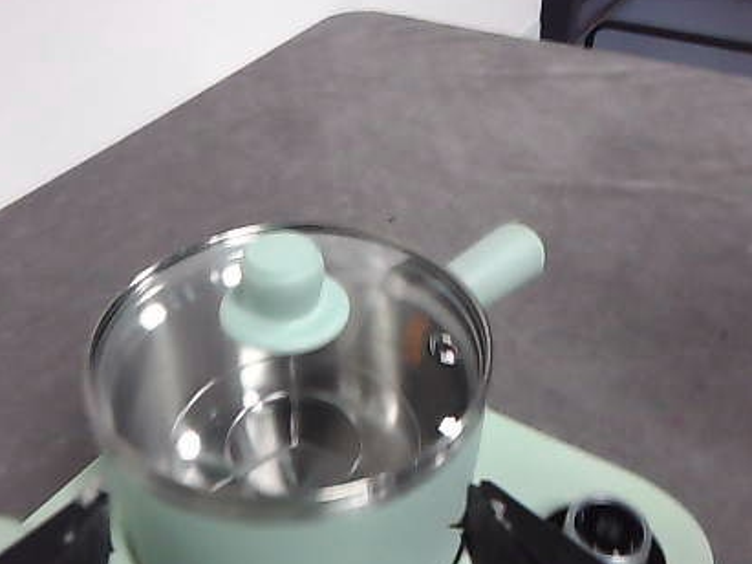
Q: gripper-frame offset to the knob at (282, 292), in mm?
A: Go 3 mm left, 26 mm down and 174 mm forward.
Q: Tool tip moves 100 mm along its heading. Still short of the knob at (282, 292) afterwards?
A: yes
